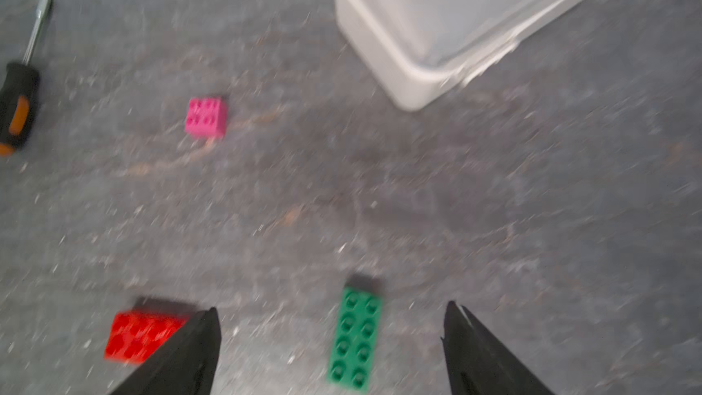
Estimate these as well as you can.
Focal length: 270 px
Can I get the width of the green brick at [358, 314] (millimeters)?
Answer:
About 32 mm, judging by the image.
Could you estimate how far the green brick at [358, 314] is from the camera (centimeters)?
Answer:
It's roughly 21.9 cm from the lens.
